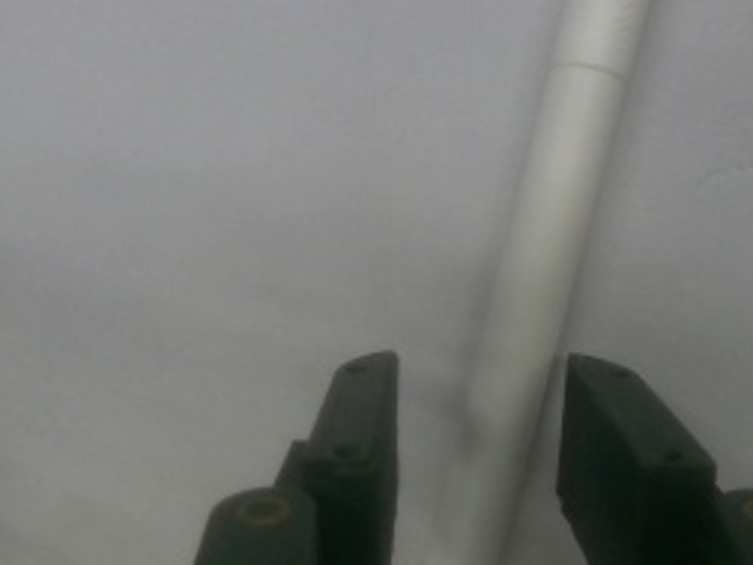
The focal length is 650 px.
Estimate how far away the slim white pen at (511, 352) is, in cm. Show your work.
Physical size ≈ 1.3 cm
Endpoints: (482, 345), (552, 363)
Size in pixels = sqrt((552 - 482)^2 + (363 - 345)^2) = 72 px
Depth = focal length * physical size / size in pixels = 650 * 1.3 / 72 = 11.7 cm
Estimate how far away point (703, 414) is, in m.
0.11
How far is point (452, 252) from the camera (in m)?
0.12
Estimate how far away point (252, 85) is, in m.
0.13
